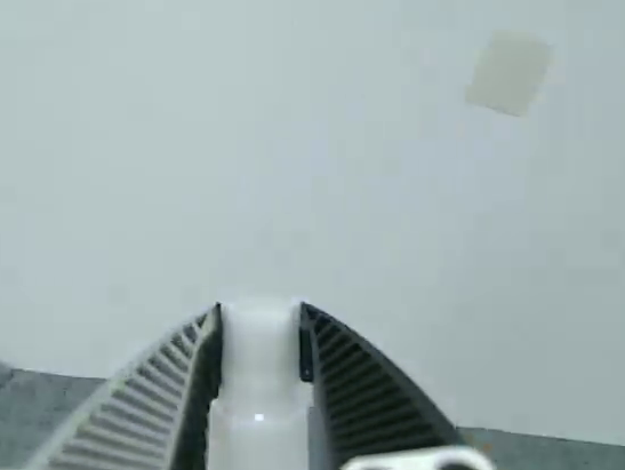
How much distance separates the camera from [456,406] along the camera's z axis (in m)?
0.591

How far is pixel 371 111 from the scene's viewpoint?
1.440 ft

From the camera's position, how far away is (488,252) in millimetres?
516

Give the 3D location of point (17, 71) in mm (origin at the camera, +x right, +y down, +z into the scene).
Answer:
(-235, -130, 403)

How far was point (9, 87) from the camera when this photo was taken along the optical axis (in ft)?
1.342

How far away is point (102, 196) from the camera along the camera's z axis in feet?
1.496

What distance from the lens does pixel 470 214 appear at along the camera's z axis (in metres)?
0.490

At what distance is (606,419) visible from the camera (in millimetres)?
608

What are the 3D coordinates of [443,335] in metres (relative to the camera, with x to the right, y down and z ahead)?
(0.136, 0.105, 0.543)

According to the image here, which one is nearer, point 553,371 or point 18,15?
point 18,15

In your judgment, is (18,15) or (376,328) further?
(376,328)

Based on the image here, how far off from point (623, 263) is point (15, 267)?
589 mm

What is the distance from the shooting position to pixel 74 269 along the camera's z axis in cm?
47.8

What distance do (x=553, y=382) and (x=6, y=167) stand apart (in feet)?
1.931

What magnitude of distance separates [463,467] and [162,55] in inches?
15.80

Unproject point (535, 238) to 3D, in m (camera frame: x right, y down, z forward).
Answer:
(0.216, 0.003, 0.512)

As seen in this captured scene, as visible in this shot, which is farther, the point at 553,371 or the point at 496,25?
the point at 553,371

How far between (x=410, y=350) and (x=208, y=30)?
0.369m

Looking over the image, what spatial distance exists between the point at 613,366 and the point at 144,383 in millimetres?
612

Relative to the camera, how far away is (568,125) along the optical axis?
0.452 meters

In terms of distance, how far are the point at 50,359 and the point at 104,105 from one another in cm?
27.0
